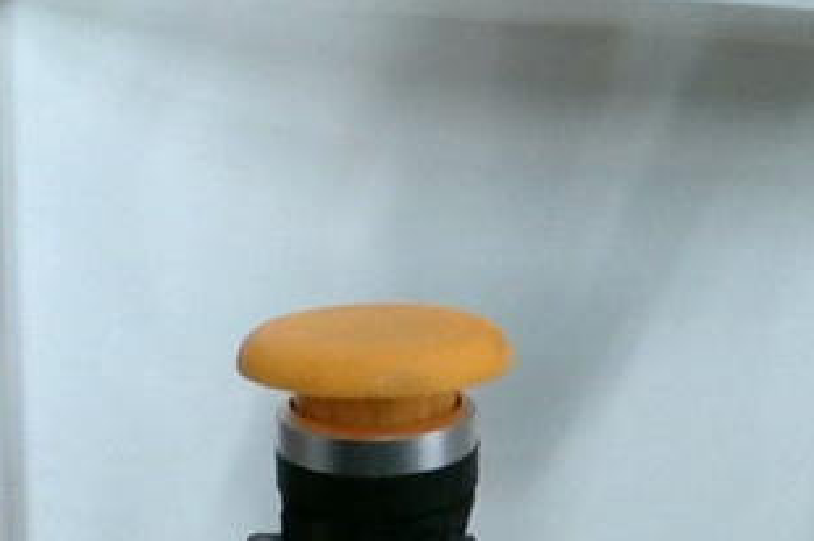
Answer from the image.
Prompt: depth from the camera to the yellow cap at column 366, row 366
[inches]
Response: 5.6 in

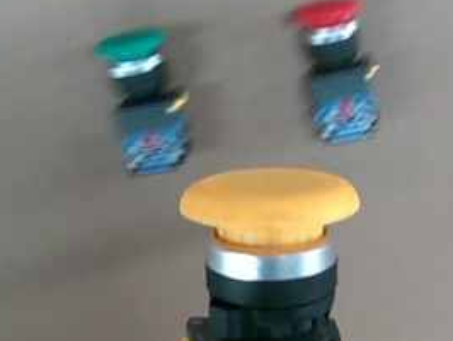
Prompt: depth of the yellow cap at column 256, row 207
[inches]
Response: 5.6 in

